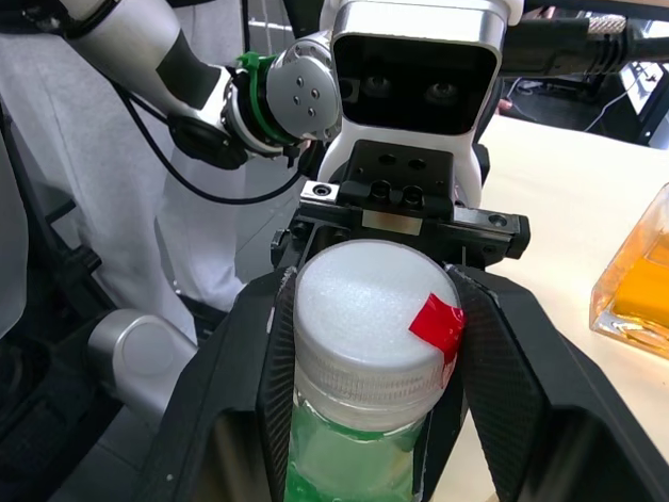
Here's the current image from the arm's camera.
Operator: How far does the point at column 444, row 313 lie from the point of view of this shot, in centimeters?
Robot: Around 8.7 cm.
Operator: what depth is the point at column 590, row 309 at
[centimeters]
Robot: Around 34.6 cm.
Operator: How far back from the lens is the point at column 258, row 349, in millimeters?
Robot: Around 66 mm.
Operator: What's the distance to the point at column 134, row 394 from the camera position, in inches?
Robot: Around 16.4 in.
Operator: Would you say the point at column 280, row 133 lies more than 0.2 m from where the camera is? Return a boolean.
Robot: True
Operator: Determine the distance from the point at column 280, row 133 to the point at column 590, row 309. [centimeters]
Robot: Around 29.0 cm.
